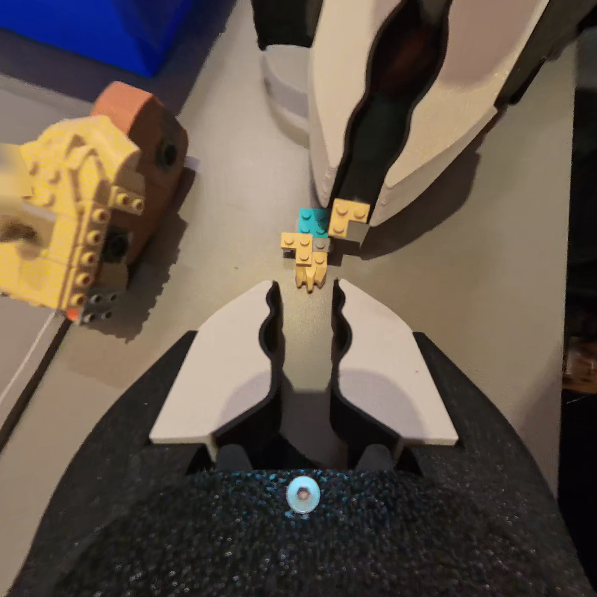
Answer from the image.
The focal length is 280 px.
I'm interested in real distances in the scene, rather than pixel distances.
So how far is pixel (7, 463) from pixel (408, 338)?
7.3 in

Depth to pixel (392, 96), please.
6.9 in

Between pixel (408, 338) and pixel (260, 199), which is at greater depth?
Pixel (260, 199)

